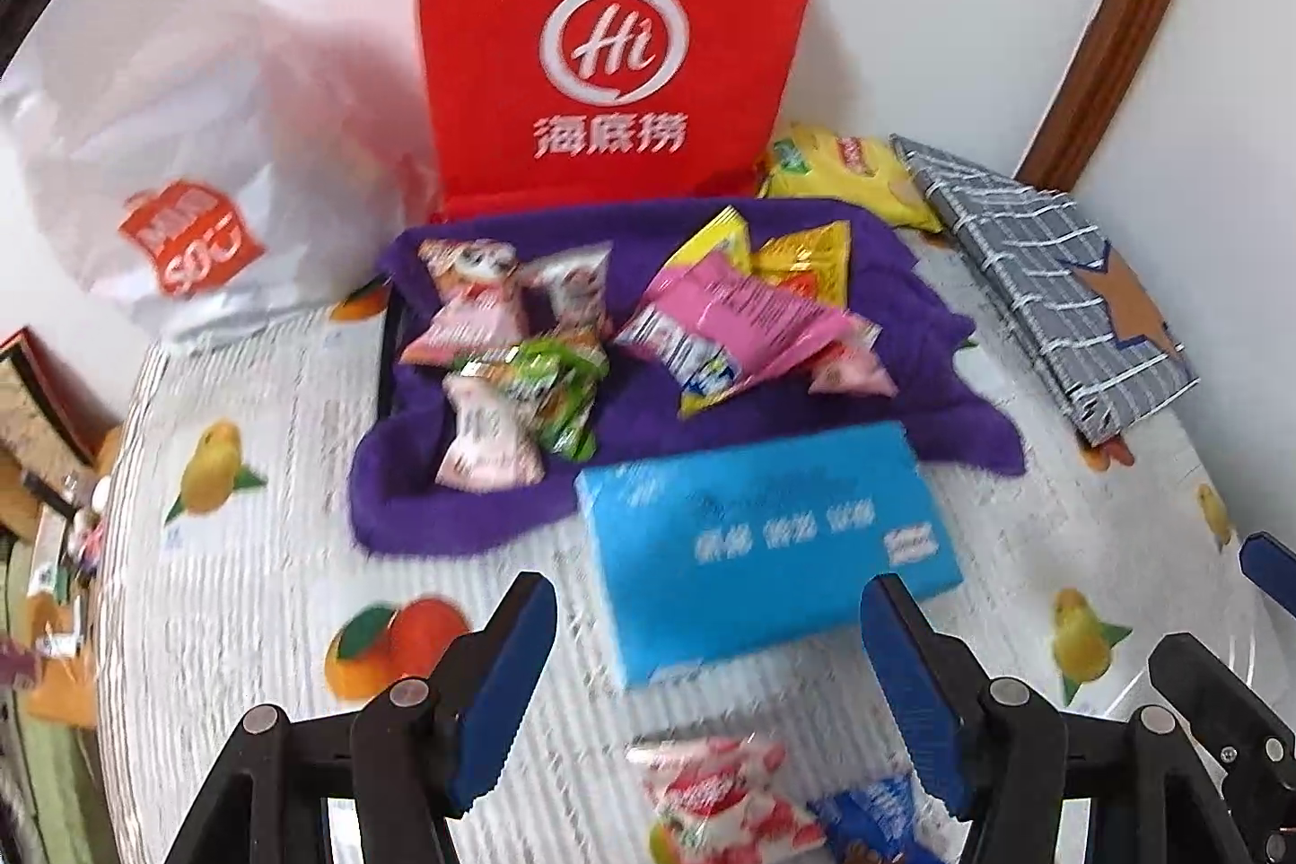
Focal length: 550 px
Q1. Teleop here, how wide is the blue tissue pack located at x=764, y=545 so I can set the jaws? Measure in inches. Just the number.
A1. 3.2

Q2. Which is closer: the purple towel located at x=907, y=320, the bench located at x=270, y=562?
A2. bench

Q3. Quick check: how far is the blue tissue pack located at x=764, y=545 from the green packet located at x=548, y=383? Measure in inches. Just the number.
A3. 4.7

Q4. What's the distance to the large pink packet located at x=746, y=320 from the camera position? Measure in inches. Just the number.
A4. 10.6

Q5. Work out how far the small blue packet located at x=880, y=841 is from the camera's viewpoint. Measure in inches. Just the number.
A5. 7.1

